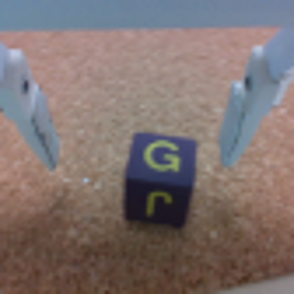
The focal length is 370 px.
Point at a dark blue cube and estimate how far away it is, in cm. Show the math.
Location: (162, 176)
Edges: (153, 222), (165, 139)
Apparent span = √((165 − 153)² + (222 − 139)²) = 84 px
True span ≈ 4.5 cm
Distance = focal length × true span / apparent span = 370 × 4.5 / 84 = 19.8 cm
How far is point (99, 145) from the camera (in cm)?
24.0
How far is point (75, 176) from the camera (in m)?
0.22
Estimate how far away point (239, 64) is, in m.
0.32
